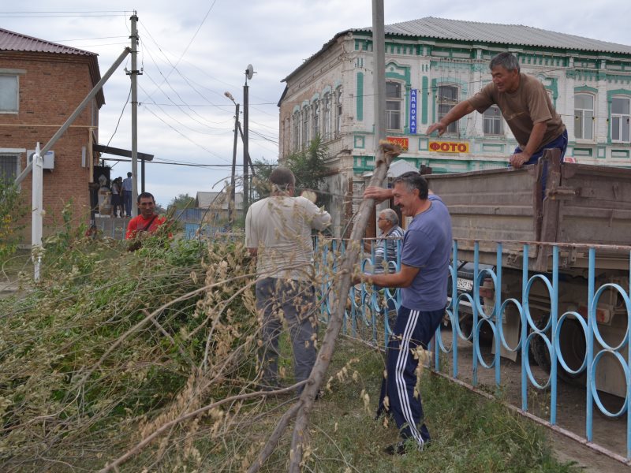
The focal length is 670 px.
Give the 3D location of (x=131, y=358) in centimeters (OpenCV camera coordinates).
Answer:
(-117, 78, 429)

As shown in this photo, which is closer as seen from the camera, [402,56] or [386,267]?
[386,267]

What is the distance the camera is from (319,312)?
17.4ft

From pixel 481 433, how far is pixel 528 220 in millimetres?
1682

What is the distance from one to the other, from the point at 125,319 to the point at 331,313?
1.73 meters

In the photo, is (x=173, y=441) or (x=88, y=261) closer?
(x=173, y=441)

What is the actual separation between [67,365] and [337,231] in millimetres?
2465

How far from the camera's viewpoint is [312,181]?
27.5 metres

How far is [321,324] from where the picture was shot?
661 centimetres

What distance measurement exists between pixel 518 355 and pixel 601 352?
9.98ft

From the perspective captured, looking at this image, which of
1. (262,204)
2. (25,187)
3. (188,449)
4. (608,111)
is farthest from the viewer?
(608,111)

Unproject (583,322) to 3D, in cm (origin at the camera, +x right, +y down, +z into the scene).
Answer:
(150, 48, 377)

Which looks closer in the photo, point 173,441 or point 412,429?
point 173,441

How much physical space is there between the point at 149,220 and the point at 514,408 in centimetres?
457

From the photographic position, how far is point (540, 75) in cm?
2745

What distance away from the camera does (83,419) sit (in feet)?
13.1

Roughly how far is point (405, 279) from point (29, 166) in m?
10.8

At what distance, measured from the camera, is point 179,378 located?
482 centimetres

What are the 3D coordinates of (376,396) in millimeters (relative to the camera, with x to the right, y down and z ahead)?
(468, 1228, 5156)

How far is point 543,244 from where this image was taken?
4.33 metres

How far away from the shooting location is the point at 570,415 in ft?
17.4

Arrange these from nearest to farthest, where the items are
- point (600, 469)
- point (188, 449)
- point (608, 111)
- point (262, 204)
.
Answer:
point (188, 449) → point (600, 469) → point (262, 204) → point (608, 111)

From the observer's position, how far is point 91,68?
82.2 ft
